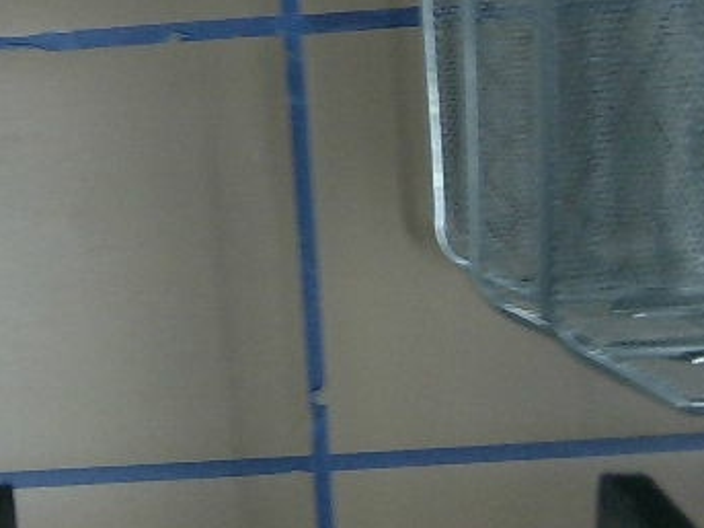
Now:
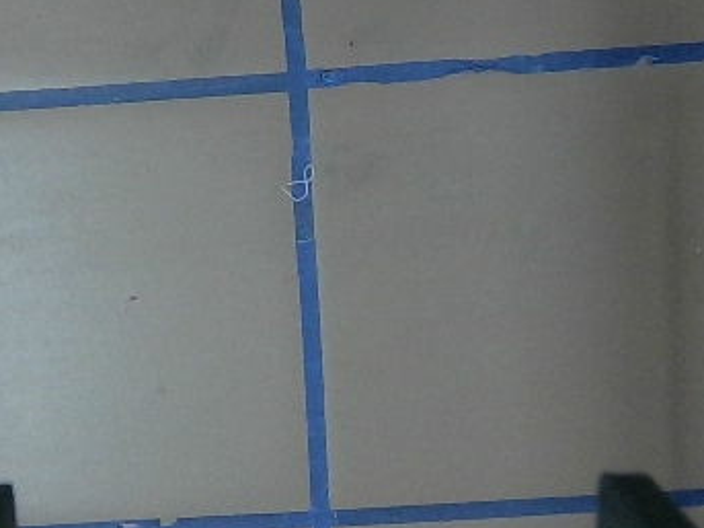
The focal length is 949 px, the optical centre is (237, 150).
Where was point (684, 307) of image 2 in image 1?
[232, 280]
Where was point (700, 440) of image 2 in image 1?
[257, 410]
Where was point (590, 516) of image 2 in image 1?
[164, 484]
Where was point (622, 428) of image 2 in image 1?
[180, 398]
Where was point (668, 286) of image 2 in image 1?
[214, 260]
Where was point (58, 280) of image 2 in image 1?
out of view
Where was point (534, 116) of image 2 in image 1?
[70, 92]
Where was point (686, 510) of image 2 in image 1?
[248, 477]
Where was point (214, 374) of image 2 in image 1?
out of view
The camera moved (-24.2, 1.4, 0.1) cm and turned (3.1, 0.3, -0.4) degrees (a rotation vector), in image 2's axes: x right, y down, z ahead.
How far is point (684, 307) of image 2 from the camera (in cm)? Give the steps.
In image 1: (232, 280)
Lens distortion: small
With the camera's turn undone = (232, 280) rotated by (-3.1, -0.3, 0.4) degrees = (226, 333)
Shift in x = 226 - 684 = -458 px
Pixels from centre = 226 - 237 = -11 px
Depth = (focal length · move right - pixels from centre · move ahead) / shift = (949 · (-24.2) - (-11) · 0.1) / (-458) = (-22965.8 - (-1.1)) / (-458) = -22964.7 / (-458) = 50.1 cm
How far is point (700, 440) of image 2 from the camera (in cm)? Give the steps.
In image 1: (257, 410)
Lens distortion: small
With the camera's turn undone = (257, 410) rotated by (-3.1, -0.3, 0.4) degrees = (250, 466)
Shift in x = 250 - 700 = -450 px
Pixels from centre = 250 - 237 = 13 px
Depth = (focal length · move right - pixels from centre · move ahead) / shift = (949 · (-24.2) - 13 · 0.1) / (-450) = (-22965.8 - 1.3) / (-450) = -22967.1 / (-450) = 51.0 cm
